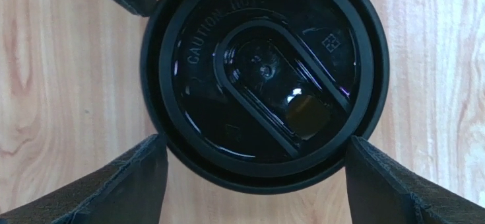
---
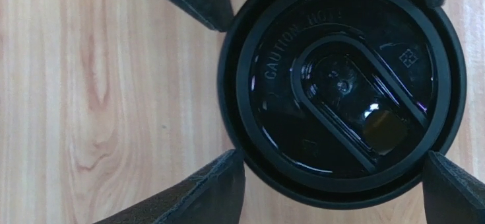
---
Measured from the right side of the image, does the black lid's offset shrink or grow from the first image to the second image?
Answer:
Shrink.
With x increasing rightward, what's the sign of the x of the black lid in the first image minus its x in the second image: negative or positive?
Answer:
Negative.
